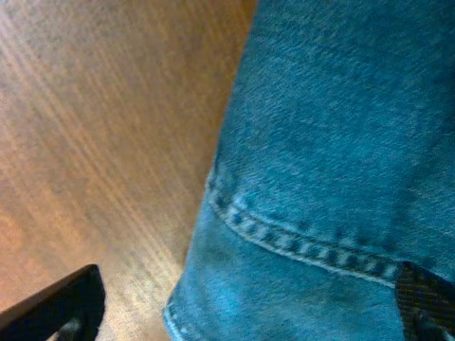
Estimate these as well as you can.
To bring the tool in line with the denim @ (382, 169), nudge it right.
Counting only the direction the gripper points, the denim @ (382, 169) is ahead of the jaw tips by 13 mm.
